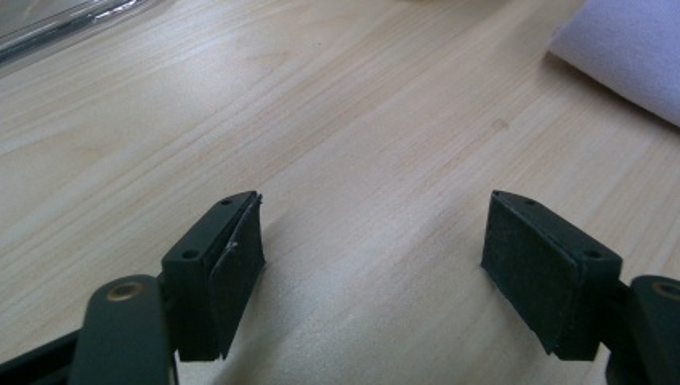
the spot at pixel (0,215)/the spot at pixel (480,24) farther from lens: the spot at pixel (480,24)
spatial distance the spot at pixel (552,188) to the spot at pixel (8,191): 0.186 metres
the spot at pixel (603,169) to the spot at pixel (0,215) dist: 0.206 metres
